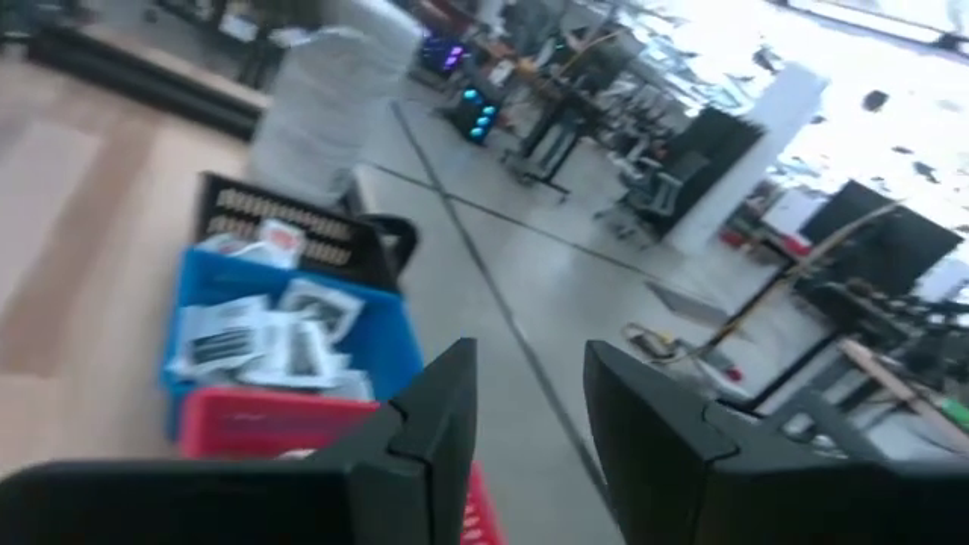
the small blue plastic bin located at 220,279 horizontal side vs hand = left
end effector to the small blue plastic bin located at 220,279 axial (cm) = 19.4
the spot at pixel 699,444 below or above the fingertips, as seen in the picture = below
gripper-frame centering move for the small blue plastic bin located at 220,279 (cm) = 18.0 left; 5.6 down
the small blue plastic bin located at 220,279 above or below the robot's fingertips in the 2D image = above
